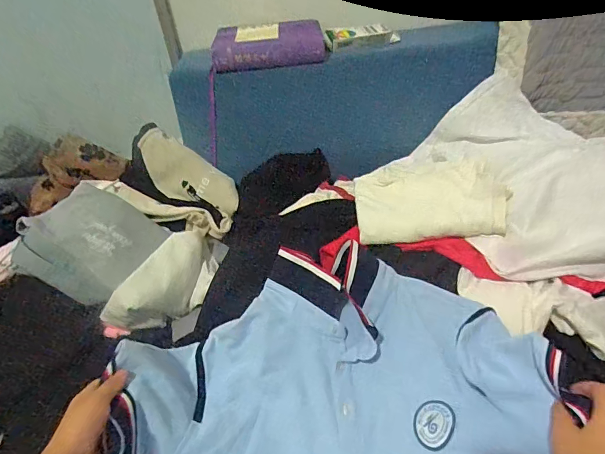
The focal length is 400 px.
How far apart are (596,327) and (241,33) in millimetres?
695

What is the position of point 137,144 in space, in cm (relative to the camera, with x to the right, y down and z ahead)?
(-30.5, -15.3, 74.7)

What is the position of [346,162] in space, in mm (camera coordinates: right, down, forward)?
(81, -117, 736)

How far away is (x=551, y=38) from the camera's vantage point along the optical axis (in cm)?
63.3

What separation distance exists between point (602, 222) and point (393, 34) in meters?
0.458

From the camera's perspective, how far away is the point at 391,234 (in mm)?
581

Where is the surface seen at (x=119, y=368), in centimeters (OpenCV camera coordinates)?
(-19.4, 15.1, 43.0)

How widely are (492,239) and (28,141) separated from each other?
91.5 cm

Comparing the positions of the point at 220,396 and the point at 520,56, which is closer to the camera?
the point at 220,396

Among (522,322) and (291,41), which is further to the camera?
(291,41)

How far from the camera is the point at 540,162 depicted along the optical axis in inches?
23.65

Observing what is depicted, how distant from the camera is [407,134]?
0.730 metres

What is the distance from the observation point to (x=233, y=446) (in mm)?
454

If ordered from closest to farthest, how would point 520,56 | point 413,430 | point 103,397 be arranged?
point 103,397
point 413,430
point 520,56

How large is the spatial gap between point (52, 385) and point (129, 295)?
0.223 m

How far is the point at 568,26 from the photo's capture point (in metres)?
0.624

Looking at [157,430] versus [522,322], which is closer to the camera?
[157,430]

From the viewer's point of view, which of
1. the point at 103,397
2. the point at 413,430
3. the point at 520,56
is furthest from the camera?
the point at 520,56

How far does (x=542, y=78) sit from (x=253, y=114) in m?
0.487

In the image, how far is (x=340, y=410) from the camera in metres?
0.484

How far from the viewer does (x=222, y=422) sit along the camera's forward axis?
0.464 meters

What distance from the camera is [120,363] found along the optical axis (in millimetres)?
433

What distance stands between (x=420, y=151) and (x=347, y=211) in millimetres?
207
